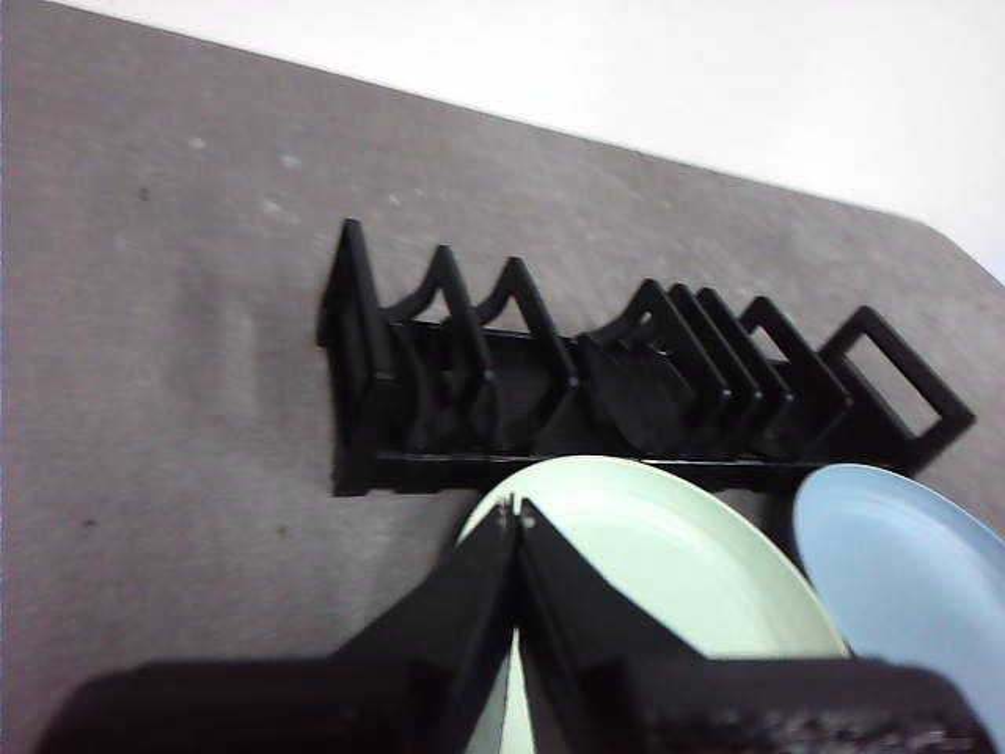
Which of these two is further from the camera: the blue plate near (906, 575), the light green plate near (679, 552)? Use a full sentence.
When the blue plate near (906, 575) and the light green plate near (679, 552) are compared by camera distance, the farther is the blue plate.
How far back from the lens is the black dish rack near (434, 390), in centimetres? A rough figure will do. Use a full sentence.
Seen from the camera, the black dish rack near (434, 390) lies at a depth of 39 cm.
